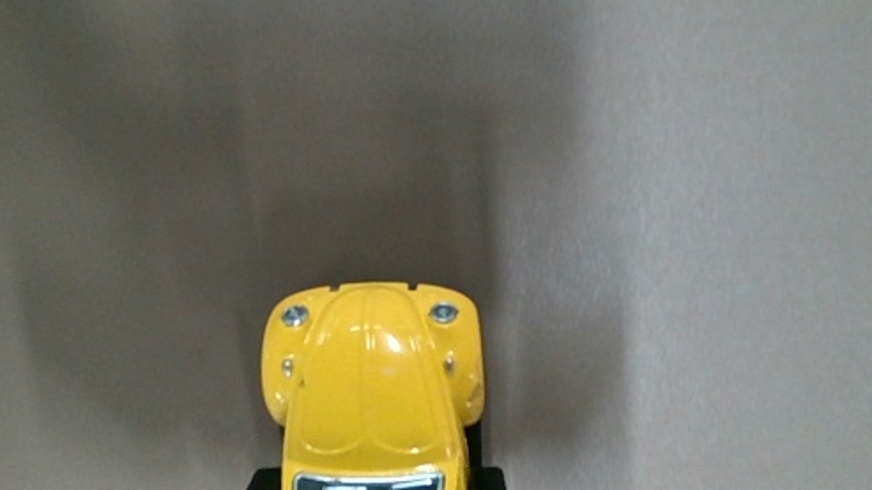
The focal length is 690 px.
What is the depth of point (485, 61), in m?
0.143
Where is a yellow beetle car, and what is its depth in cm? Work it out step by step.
Location: (372, 367)
Endpoints: (282, 477), (467, 477)
Span in pixels = 467 - 282 = 185 px
Real span ≈ 3.4 cm
Distance = focal length * real span / span in pixels = 690 * 3.4 / 185 = 12.7 cm
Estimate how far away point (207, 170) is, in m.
0.151
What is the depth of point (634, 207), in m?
0.148
